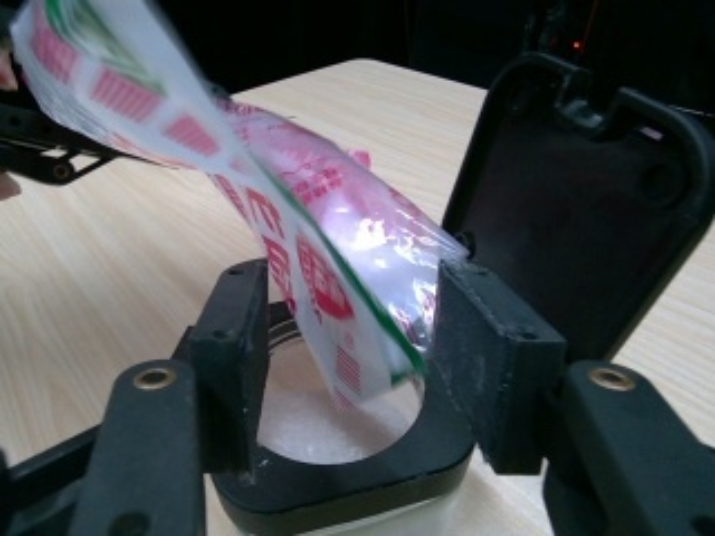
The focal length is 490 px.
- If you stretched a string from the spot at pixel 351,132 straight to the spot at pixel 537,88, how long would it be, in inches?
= 14.8
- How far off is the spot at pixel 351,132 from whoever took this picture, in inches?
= 19.2
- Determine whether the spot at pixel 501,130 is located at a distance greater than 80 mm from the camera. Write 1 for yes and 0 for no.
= 1
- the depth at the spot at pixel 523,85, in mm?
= 133
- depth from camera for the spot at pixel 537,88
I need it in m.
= 0.128
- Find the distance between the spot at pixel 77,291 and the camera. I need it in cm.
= 29.4
